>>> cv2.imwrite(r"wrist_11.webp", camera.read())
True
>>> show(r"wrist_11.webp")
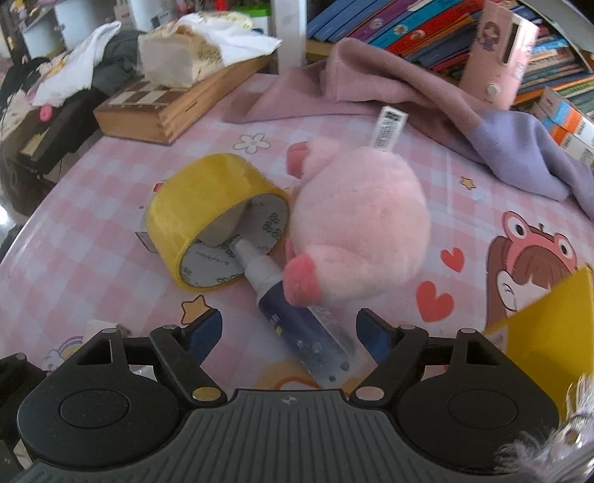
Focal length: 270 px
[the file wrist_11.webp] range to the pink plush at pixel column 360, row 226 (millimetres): 109
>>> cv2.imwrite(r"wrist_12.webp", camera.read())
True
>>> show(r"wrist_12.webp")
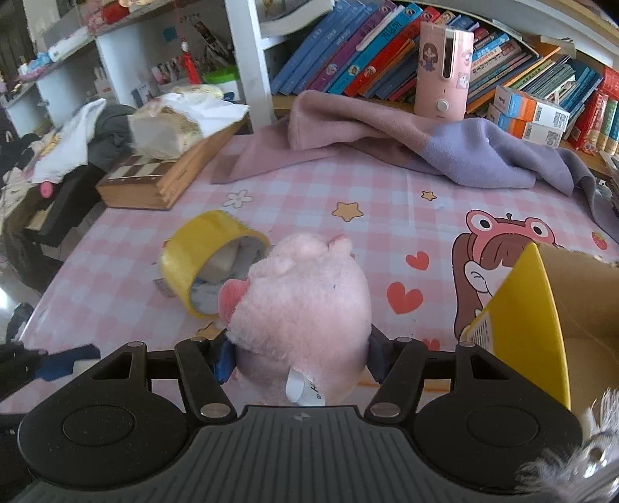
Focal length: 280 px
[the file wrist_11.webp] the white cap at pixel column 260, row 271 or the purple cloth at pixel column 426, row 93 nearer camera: white cap
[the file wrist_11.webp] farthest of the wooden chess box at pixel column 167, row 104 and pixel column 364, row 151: wooden chess box at pixel column 167, row 104
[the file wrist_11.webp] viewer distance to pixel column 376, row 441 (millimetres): 42
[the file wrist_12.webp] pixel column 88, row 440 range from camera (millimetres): 38
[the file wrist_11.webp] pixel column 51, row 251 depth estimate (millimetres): 219
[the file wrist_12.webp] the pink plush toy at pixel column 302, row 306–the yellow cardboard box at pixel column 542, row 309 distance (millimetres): 124
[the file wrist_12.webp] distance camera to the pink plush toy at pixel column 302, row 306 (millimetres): 101
